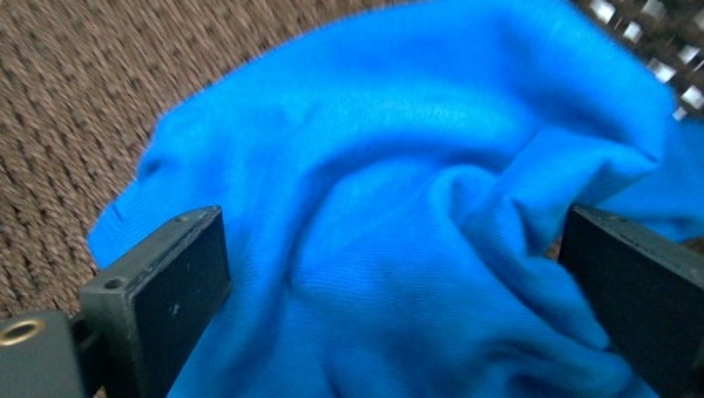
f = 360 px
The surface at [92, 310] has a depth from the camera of 2.4 inches.
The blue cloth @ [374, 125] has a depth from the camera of 4.2 inches.
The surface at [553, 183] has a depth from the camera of 3.5 inches.
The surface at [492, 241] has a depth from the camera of 3.5 inches.
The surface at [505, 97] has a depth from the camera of 4.0 inches.
